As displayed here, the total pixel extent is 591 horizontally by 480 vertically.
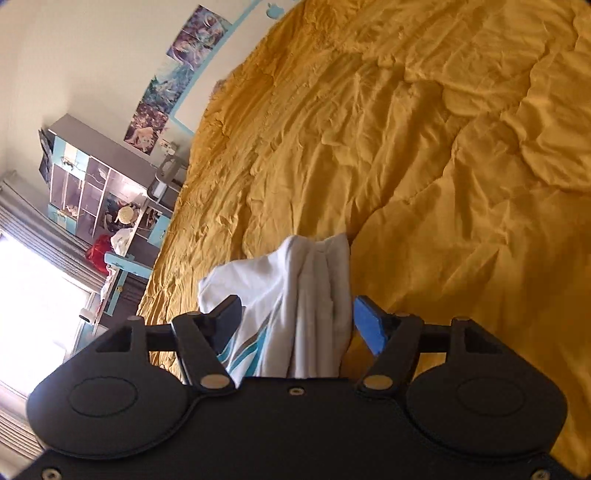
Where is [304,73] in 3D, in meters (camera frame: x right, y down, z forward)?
(0.027, -0.571, 0.836)

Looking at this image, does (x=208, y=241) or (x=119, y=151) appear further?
(x=119, y=151)

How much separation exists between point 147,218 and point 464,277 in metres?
2.284

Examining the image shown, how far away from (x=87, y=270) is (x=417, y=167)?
295.3 cm

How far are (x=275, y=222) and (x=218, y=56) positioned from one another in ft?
5.211

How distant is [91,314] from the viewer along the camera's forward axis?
1.893m

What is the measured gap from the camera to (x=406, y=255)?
0.169m

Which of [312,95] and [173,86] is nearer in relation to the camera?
[312,95]

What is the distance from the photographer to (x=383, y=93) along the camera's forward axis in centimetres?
28.8

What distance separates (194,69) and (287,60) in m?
0.787

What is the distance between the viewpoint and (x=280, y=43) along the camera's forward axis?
1.091 meters

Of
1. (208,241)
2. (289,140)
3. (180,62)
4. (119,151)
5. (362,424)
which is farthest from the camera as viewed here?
(119,151)

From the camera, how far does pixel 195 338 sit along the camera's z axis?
0.248ft

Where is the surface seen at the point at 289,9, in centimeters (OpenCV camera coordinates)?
(-4.2, -130.1, 116.4)

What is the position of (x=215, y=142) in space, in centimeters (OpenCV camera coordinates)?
(-41.9, -48.9, 131.2)

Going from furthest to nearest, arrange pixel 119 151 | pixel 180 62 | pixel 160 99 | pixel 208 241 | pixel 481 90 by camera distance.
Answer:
pixel 119 151 → pixel 160 99 → pixel 180 62 → pixel 208 241 → pixel 481 90

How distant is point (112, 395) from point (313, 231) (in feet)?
0.822

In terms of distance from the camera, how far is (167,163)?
5.640 feet

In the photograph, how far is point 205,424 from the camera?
44 mm

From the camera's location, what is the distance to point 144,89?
1.536 m

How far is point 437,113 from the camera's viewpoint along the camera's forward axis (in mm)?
198

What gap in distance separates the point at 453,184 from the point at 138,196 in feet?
8.104
